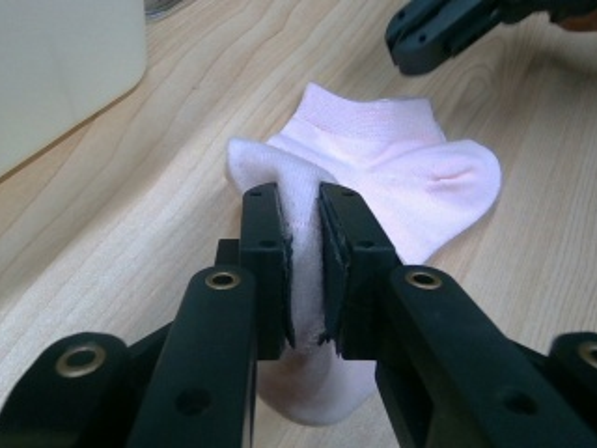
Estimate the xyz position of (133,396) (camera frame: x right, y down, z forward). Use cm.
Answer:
(-2.5, 2.6, 5.9)

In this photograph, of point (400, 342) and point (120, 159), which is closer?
point (400, 342)

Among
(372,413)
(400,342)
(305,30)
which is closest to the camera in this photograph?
(400,342)

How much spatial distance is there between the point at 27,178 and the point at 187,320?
0.13 m

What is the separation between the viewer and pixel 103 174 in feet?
0.53

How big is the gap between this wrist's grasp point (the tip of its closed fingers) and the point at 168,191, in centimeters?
7.8

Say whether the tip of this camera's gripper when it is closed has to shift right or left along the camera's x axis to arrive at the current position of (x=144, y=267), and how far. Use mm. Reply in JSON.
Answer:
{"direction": "left", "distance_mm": 59}

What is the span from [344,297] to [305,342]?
17 millimetres

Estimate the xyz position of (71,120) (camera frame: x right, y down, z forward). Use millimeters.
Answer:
(-95, -44, 163)

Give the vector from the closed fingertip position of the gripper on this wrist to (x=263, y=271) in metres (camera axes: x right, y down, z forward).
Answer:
(-0.008, 0.007, -0.034)

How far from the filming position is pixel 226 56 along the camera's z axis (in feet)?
0.70

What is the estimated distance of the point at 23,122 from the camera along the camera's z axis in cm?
14.1

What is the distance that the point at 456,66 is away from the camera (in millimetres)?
246

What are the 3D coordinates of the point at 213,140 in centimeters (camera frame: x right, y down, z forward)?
(-3.9, -3.8, 18.3)

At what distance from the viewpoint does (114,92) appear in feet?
0.58

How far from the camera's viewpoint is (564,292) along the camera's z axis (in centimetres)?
17.8

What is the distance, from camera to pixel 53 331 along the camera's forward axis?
12.9 centimetres

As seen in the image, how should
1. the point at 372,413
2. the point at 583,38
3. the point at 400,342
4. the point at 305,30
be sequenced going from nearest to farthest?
the point at 400,342 → the point at 372,413 → the point at 305,30 → the point at 583,38

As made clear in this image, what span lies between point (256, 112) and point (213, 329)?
0.504 feet

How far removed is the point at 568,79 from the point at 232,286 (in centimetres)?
27.8

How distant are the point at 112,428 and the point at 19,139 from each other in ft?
0.45

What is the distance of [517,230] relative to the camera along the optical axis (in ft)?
0.62

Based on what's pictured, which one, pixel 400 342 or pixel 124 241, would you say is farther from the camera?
pixel 124 241

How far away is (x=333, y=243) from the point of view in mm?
91

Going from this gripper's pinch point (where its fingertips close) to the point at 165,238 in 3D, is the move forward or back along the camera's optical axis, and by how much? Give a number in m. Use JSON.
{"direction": "forward", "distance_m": 0.042}

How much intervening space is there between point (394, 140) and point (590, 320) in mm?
110

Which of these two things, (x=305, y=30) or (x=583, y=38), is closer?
(x=305, y=30)
